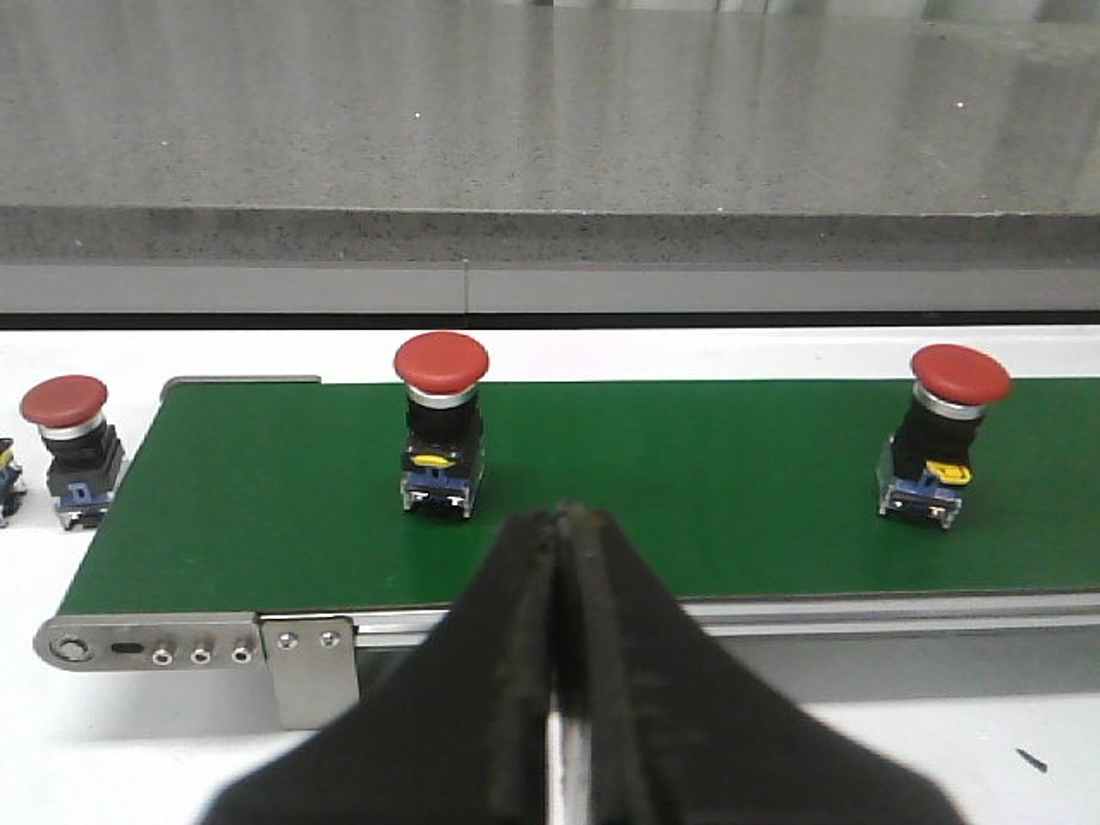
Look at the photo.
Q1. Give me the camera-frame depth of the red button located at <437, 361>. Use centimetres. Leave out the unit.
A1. 33.3

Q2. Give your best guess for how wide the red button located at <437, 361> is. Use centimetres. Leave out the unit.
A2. 3.7

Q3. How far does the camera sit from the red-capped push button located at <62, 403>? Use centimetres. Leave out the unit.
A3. 40.7

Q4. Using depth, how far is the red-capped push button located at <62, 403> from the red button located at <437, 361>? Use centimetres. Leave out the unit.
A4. 20.4

